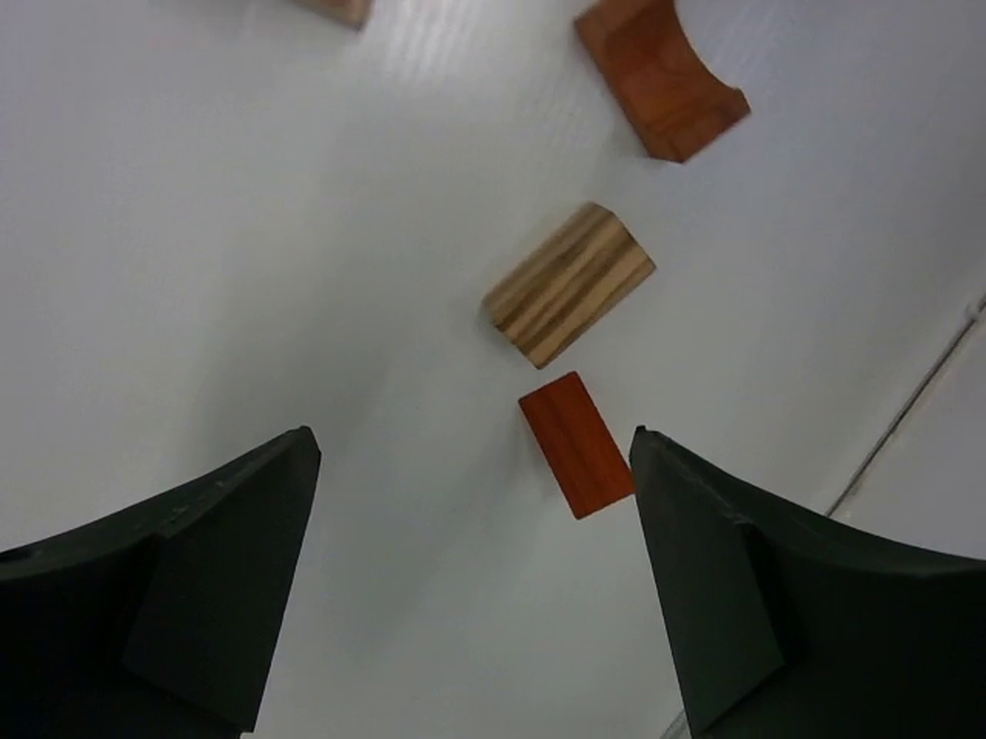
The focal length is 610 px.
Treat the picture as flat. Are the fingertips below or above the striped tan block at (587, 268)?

In the picture, the fingertips are below the striped tan block at (587, 268).

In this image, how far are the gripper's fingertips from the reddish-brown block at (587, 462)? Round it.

Around 5 inches, I'd say.

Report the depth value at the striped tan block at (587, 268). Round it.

Its depth is about 9 inches.

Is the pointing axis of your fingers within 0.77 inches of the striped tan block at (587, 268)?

No

